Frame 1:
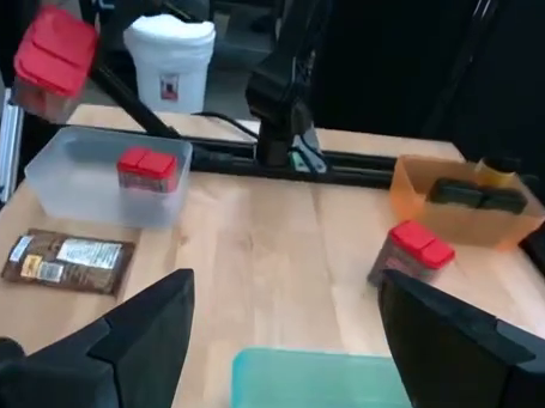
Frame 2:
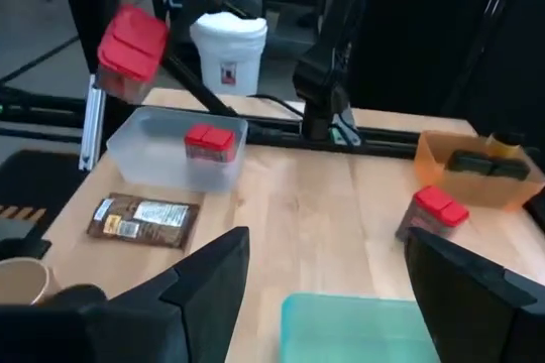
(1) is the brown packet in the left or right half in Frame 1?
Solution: Left
